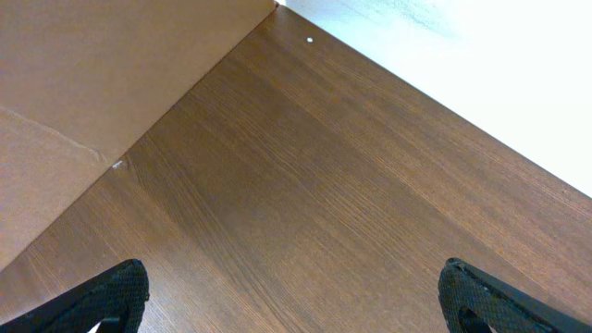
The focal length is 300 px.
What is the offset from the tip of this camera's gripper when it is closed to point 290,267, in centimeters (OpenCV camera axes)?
(-0.8, 11.2, 33.9)

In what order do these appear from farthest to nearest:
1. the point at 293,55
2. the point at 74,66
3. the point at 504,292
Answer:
1. the point at 293,55
2. the point at 74,66
3. the point at 504,292

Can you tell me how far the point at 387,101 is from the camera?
50.0 centimetres

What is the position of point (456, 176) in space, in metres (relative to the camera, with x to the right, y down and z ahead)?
(0.240, 0.013, 0.449)

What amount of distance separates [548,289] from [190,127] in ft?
1.91

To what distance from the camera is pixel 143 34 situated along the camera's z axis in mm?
416

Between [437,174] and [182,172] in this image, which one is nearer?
[437,174]

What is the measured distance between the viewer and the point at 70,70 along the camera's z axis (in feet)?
1.22

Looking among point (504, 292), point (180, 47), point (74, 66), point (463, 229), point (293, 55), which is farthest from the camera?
point (293, 55)

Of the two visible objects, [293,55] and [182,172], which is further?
[293,55]

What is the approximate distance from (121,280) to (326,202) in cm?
38.9

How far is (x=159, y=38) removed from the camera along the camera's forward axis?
438mm

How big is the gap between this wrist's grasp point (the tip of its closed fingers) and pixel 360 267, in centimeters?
35.8

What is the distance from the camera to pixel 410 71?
0.48m

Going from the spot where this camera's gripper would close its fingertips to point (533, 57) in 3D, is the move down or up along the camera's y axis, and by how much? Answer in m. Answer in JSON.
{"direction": "up", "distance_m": 0.154}

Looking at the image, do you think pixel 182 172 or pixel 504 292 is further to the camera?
pixel 182 172

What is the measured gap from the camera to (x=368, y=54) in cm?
52.5

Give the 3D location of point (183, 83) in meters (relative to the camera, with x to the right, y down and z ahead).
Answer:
(-0.200, -0.148, 0.529)

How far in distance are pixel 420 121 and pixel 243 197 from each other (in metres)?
0.31

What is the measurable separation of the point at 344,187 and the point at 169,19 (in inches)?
14.04

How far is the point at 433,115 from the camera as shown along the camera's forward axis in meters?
0.48

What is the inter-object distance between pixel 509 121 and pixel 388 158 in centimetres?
17.3

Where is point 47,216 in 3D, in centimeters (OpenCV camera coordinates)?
(-40.6, 8.1, 48.3)

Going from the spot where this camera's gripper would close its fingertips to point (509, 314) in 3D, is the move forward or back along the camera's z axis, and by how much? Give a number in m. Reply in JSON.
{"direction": "back", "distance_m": 0.030}

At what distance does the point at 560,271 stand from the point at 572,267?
17 millimetres

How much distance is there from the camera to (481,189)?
440 mm

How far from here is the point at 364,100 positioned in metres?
0.51
